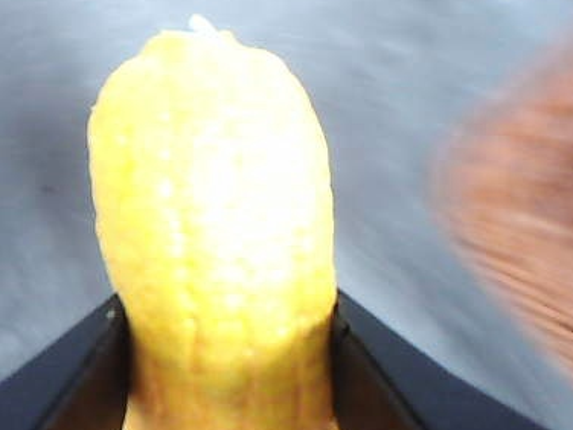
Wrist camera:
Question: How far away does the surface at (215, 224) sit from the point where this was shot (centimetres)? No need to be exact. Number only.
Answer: 11

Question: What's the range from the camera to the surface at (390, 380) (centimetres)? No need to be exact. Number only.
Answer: 12

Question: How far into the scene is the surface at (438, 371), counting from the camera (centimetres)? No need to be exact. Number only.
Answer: 11

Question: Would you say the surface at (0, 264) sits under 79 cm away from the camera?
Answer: Yep

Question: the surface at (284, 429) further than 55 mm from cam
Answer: Yep

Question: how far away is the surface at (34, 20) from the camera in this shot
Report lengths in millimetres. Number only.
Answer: 424

